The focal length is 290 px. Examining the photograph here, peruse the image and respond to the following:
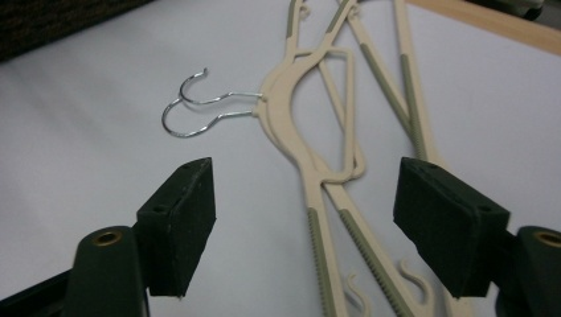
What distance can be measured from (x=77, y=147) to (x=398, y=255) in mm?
249

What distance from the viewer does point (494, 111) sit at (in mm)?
236

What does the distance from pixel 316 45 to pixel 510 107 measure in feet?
0.595

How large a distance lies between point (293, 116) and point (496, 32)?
0.941ft

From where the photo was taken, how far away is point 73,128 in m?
0.240

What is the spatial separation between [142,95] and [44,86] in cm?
10.2

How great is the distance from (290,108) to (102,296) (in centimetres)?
21.0

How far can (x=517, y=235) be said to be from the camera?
2.59 inches

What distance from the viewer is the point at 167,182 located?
8.3 centimetres

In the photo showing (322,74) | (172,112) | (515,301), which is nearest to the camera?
(515,301)

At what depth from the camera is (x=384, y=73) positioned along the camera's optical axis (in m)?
0.265

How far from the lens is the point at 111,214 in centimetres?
19.3

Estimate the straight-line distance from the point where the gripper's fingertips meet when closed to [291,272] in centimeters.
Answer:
8.1

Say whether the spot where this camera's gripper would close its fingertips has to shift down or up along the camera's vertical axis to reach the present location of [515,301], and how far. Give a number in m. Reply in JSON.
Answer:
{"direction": "down", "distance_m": 0.025}

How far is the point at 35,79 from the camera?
0.919 feet

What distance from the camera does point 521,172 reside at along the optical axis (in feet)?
0.660

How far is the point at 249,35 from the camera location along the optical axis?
12.39 inches

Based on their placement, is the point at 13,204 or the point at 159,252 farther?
the point at 13,204

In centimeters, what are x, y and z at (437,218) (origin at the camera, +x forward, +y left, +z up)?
(8.0, -4.4, -1.7)

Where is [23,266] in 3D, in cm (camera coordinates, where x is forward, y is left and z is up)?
(17.4, 15.6, -6.6)

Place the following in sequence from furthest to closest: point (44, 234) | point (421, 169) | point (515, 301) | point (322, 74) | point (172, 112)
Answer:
point (322, 74) > point (172, 112) > point (44, 234) > point (421, 169) > point (515, 301)

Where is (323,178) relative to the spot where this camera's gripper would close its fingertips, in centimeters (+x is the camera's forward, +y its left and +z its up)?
(8.8, -2.1, -0.8)

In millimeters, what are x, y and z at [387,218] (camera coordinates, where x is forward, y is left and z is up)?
(185, -69, -39)

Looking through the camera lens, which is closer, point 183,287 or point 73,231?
point 183,287

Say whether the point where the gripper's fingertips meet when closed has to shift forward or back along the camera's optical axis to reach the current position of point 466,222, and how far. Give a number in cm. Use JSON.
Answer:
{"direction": "back", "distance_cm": 4.3}

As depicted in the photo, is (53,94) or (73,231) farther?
(53,94)

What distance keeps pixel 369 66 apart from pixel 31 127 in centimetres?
30.6
